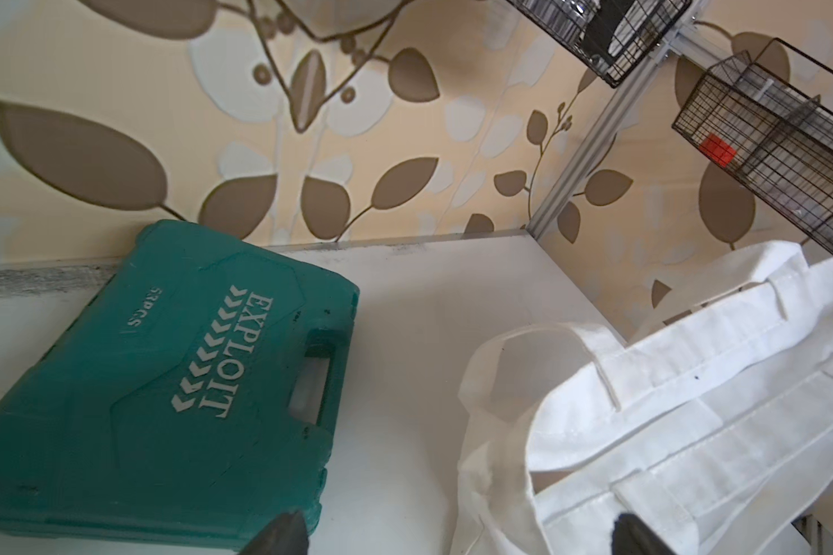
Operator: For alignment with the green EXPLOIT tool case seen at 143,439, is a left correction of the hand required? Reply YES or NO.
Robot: YES
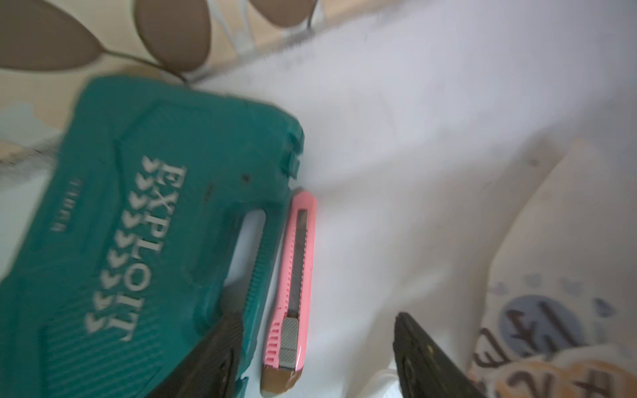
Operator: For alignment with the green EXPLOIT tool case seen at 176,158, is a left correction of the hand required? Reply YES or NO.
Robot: YES
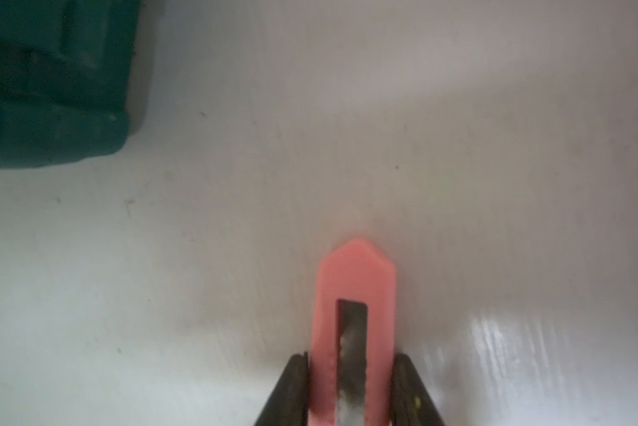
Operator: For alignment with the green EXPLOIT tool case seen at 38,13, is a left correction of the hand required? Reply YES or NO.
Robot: YES
